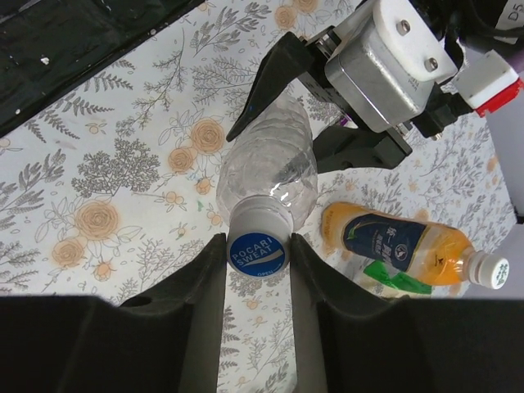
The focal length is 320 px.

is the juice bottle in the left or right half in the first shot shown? Right.
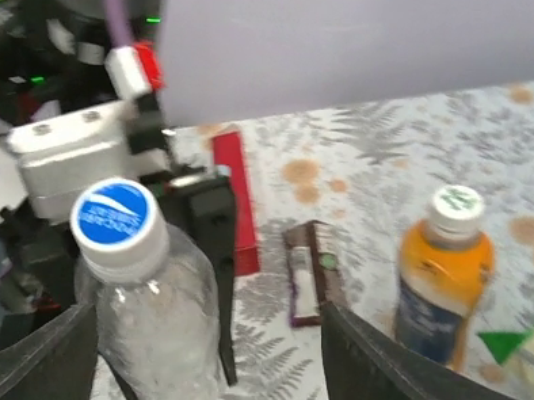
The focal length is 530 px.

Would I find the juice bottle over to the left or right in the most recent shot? Right.
